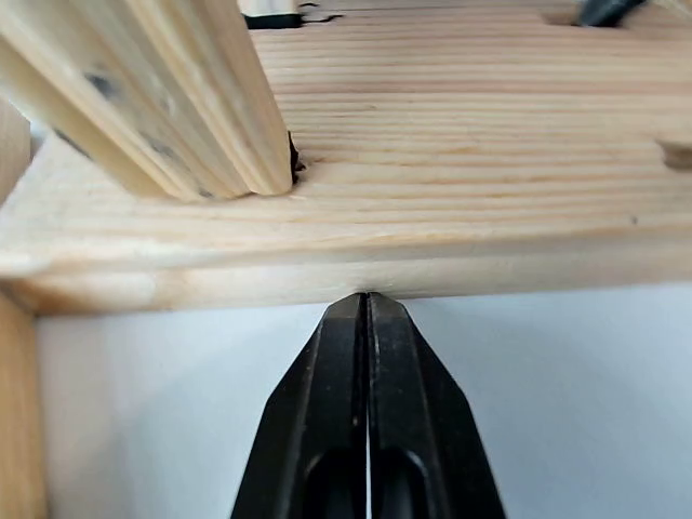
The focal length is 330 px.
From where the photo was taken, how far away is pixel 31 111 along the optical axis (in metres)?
0.063

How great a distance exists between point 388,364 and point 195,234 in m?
0.056

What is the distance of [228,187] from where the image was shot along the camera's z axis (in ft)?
0.264

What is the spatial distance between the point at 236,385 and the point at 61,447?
5.1 cm

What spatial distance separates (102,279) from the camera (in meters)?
0.087

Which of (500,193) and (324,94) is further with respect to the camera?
(324,94)

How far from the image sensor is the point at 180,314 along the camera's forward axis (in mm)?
103

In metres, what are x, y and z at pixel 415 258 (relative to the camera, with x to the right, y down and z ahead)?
(0.015, -0.005, 0.083)

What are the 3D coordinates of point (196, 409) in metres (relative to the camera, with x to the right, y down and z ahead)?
(-0.047, 0.038, 0.096)

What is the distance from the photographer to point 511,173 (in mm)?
86

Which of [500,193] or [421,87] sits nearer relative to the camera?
[500,193]

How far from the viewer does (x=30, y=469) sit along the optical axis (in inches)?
3.32

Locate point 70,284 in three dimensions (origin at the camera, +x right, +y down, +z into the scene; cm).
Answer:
(-7.7, 0.1, 8.8)

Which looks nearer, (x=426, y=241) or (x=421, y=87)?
(x=426, y=241)

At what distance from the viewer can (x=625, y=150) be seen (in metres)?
0.089

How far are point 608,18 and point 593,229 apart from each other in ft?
0.336

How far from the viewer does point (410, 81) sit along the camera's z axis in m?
0.107

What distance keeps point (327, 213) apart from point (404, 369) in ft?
0.137

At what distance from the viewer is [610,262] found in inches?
3.56

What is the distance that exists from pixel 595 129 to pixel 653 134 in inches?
0.67

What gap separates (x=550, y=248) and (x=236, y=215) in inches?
3.12
